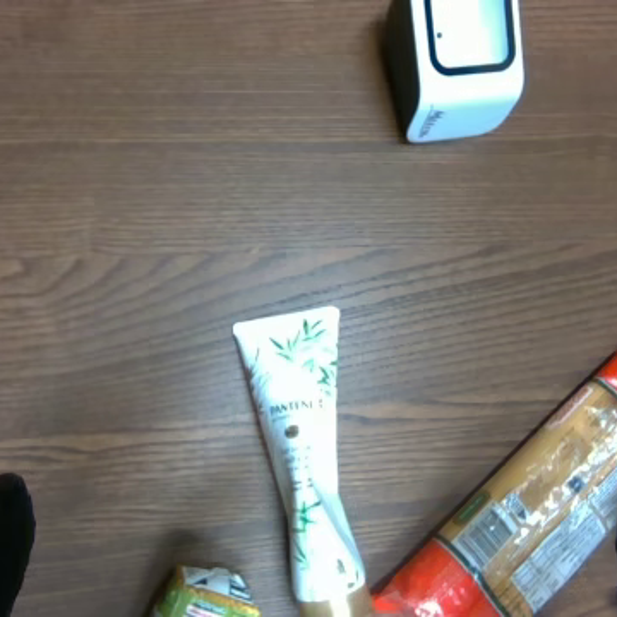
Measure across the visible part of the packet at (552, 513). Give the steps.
Actual size ≈ 9.5 cm
Endpoints: (502, 464), (592, 552)
Size in pixels = √((592 - 502)² + (552 - 464)²) = 126 px
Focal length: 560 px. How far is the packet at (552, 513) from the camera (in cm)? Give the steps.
Depth = focal length × actual size / size in pixels = 560 × 9.5 / 126 = 42.2 cm
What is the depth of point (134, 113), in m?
0.42
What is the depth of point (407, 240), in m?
0.45
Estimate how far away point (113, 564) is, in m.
0.36
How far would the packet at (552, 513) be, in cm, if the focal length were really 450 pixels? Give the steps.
Depth = focal length × actual size / size in pixels = 450 × 9.5 / 126 = 33.9 cm
